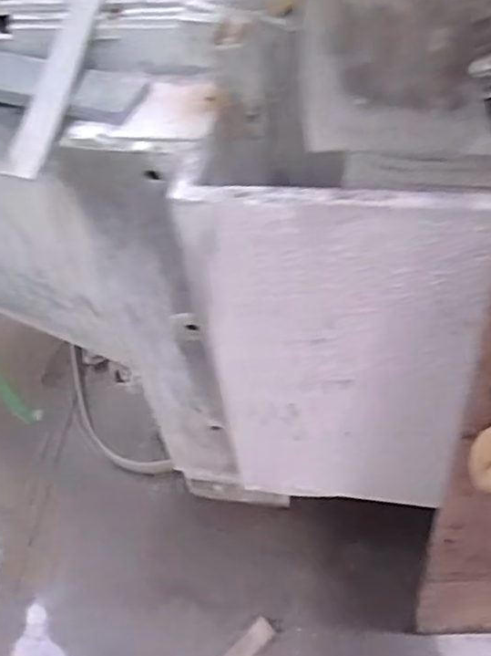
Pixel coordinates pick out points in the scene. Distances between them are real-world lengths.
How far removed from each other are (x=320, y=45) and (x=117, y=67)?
40.1cm

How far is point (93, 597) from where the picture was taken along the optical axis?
48.22 inches

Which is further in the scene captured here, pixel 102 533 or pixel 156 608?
pixel 102 533

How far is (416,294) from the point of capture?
0.698 m

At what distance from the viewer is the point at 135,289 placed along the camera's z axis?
879 mm

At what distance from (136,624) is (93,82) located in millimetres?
913

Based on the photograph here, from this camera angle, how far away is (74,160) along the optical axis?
72.9cm

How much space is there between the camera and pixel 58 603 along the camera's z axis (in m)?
1.221

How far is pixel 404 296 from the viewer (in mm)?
706

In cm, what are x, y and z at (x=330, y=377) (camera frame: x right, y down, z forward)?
(11.4, 6.6, 86.2)

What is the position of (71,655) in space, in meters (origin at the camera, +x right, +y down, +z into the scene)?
(-0.299, 0.562, 1.141)

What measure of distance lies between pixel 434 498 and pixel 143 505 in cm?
60.9

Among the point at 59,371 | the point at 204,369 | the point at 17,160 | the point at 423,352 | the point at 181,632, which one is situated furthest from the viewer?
the point at 59,371

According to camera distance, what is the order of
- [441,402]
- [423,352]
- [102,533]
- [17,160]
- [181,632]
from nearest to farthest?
[17,160] < [423,352] < [441,402] < [181,632] < [102,533]

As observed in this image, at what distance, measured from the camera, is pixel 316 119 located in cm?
54.9

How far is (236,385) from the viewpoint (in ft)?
2.984

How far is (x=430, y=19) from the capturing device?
46.5 cm

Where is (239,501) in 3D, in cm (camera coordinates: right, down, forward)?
(-1.3, 35.4, 133.5)

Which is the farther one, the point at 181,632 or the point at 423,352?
the point at 181,632

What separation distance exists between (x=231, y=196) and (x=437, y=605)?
763 millimetres

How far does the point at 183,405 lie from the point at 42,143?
1.699ft

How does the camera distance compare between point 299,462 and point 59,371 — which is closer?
point 299,462

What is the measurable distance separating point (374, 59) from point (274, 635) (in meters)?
0.987
